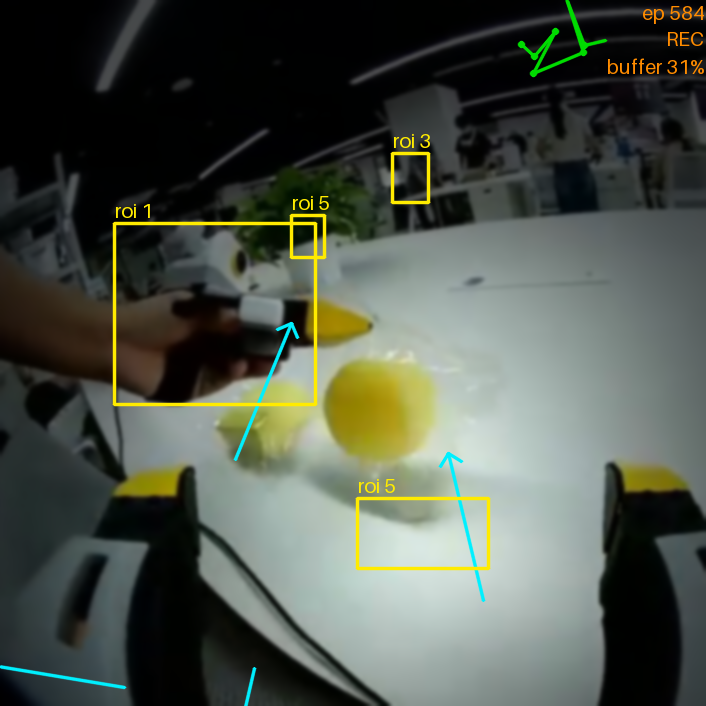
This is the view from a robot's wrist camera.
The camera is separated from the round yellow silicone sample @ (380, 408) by 24 cm.
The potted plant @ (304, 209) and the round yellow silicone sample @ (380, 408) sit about 67 cm from each other.
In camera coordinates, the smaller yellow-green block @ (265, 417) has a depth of 32 cm.
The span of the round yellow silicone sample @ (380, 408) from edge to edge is 9 cm.
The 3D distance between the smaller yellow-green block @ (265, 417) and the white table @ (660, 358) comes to 42 cm.
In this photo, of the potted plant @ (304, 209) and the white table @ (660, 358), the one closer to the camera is the white table.
